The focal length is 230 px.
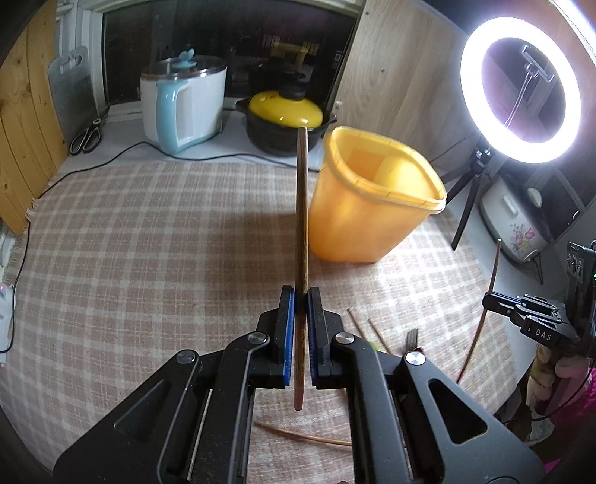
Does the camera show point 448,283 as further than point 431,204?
Yes

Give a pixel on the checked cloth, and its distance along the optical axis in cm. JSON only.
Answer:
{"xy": [149, 242], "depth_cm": 24.7}

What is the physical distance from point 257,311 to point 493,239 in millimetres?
651

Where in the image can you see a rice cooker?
(510, 223)

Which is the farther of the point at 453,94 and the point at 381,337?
the point at 453,94

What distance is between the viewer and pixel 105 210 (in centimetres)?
25.0

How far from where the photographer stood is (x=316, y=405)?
0.189m

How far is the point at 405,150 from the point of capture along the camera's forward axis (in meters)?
0.267

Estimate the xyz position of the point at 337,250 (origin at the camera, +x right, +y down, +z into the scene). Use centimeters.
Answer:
(4.7, 1.7, 27.4)

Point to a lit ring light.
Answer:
[522, 89]

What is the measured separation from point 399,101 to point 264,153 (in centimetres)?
35.2

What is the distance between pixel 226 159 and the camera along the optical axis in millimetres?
374

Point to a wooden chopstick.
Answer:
(302,216)

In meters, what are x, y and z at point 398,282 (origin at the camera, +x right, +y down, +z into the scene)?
(0.147, 0.069, 0.309)

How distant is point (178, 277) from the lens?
9.21 inches

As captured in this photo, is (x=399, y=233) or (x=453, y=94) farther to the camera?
(x=453, y=94)

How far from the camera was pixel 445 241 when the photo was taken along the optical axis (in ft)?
1.311

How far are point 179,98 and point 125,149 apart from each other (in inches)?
6.53

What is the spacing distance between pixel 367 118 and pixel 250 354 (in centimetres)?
54.8

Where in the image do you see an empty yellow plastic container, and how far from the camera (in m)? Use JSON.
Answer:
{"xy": [365, 212], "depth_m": 0.211}

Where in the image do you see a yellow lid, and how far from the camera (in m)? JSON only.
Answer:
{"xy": [287, 119], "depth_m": 0.351}

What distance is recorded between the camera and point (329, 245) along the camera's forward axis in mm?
270

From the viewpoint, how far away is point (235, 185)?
1.118ft
